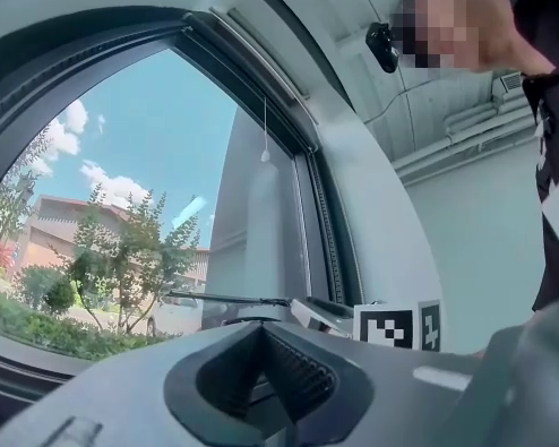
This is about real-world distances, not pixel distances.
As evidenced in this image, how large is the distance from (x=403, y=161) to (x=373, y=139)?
1389 millimetres

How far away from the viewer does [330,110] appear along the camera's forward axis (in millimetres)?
891

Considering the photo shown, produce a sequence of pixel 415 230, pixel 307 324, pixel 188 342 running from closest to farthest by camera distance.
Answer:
pixel 188 342, pixel 307 324, pixel 415 230

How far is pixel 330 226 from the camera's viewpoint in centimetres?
55.1

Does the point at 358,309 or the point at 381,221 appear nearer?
the point at 358,309

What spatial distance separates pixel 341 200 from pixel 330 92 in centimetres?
84.8

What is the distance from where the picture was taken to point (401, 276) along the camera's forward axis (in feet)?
1.383

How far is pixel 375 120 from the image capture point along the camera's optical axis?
1.414m

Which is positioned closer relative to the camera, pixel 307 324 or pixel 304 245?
pixel 307 324

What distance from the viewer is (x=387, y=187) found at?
0.545 metres

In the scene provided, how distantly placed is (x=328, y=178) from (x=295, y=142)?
206mm

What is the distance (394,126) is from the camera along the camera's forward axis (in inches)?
62.69

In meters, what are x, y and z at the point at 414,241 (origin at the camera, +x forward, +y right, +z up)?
(0.433, 0.392, -0.044)

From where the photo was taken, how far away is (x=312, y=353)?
0.064m

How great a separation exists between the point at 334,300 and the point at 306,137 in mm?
623

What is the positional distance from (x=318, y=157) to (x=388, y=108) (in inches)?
55.98

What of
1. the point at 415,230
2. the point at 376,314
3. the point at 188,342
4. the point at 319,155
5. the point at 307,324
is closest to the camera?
the point at 188,342

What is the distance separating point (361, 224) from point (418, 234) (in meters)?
0.179

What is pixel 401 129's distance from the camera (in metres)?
1.625

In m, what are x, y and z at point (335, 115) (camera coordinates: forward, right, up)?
(0.848, 0.310, 0.582)

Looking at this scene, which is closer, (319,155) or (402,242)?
(402,242)

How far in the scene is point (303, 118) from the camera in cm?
96.7

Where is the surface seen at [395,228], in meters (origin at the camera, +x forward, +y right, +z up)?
(0.483, 0.357, -0.008)
